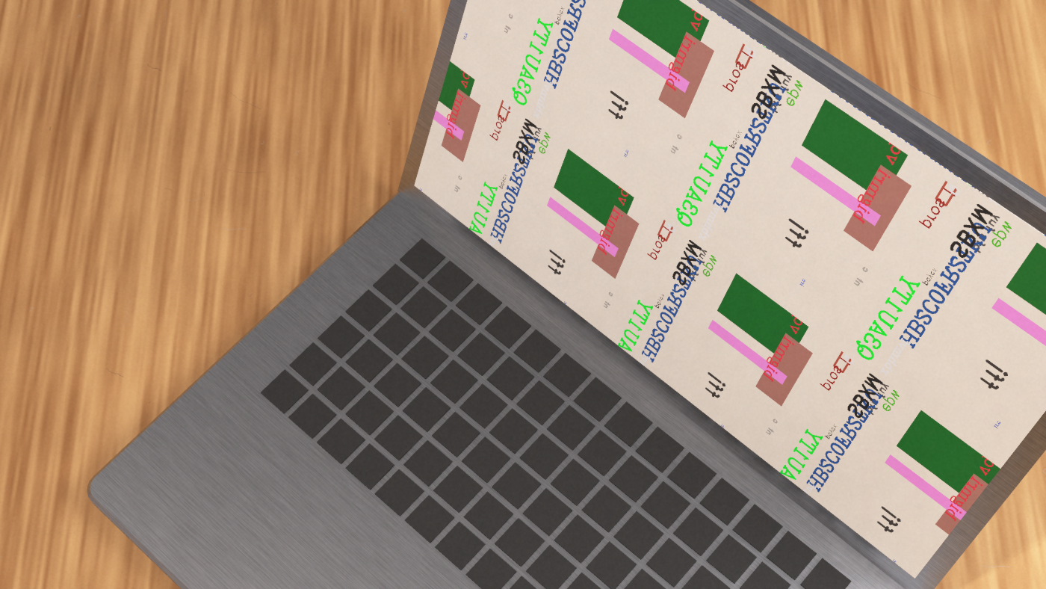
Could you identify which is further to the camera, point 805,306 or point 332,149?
point 332,149

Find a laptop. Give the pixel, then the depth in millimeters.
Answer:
[625,335], 697 millimeters

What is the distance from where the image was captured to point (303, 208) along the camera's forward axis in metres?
0.77

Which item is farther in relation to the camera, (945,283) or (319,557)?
(319,557)

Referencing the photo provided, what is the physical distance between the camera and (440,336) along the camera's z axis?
71.6 cm

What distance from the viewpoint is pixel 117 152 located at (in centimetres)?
78.3

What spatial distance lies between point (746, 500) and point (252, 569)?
0.737ft

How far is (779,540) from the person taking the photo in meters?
0.67

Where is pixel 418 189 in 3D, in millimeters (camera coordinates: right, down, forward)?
(-52, -53, 746)

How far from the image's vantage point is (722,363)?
2.188 ft

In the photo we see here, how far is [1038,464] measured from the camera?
694 millimetres

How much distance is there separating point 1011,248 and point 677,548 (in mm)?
207

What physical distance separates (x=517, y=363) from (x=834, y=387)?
0.510ft

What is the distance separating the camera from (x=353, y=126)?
78.7cm

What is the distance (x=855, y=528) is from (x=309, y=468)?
24.9 cm

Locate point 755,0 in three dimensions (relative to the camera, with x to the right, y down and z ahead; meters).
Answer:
(0.128, -0.162, 0.819)

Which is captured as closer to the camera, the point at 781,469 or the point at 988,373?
the point at 988,373

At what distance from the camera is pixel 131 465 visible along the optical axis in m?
0.69
